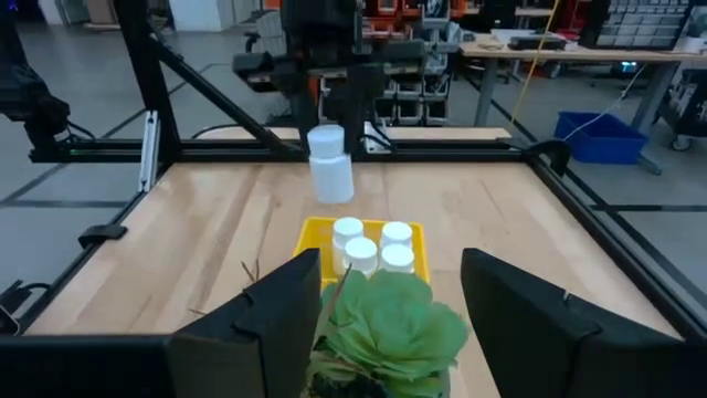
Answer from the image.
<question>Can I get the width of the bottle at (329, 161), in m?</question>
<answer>0.038 m.</answer>
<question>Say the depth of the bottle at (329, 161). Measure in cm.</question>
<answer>33.1 cm.</answer>
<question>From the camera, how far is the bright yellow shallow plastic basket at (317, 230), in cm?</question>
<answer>47.2 cm.</answer>
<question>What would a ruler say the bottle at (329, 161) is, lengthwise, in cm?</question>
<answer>7.6 cm.</answer>
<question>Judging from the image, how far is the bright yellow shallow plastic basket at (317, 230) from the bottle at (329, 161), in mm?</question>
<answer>161 mm.</answer>
